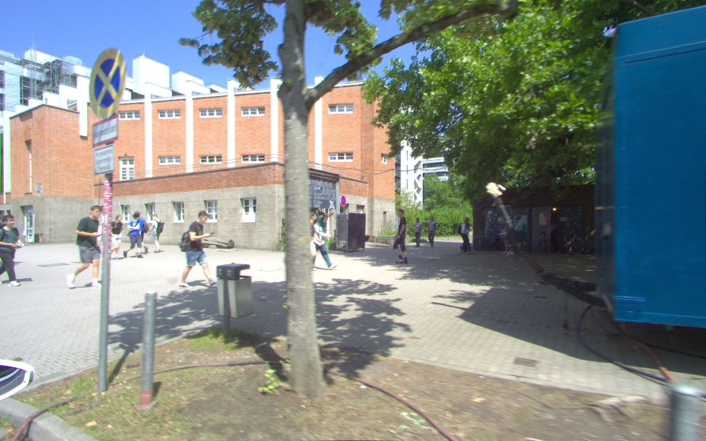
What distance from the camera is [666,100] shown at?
3.06m

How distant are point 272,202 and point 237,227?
275 cm

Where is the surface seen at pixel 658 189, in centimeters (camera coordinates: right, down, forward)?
(262, -31, 310)

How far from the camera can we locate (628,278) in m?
3.19

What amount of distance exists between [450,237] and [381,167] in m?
28.4

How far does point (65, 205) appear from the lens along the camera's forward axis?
25.3 meters

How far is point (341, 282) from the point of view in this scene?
29.0 ft

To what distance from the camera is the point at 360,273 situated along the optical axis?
32.9 ft

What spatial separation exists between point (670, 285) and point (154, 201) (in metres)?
25.1

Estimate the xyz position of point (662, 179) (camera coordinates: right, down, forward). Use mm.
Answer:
(2630, -386, 3072)

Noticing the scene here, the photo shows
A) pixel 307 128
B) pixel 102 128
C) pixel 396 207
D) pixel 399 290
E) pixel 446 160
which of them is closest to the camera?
pixel 307 128

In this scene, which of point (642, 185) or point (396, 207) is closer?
point (642, 185)

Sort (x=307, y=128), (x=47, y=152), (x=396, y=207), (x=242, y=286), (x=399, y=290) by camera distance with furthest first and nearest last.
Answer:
(x=396, y=207)
(x=47, y=152)
(x=399, y=290)
(x=242, y=286)
(x=307, y=128)

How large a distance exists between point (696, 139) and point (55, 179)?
32.0 meters

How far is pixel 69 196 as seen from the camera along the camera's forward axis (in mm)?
25452

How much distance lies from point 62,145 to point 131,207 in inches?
266

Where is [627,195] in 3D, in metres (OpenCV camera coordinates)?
(2.41, -0.27, 3.17)

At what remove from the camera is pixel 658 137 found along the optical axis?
3.08 metres

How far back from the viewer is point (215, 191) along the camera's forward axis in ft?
65.3

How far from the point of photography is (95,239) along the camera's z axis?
8.57 metres

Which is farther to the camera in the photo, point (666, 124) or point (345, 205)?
point (345, 205)

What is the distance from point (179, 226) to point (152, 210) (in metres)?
3.68

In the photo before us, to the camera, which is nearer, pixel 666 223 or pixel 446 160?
pixel 666 223
